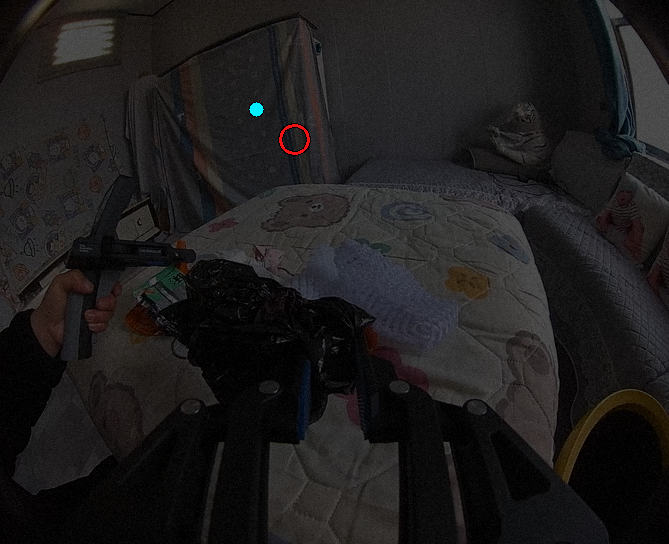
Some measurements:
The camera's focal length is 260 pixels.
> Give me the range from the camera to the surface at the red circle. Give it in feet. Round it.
~5 ft.
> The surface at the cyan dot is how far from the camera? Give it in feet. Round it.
~5 ft.
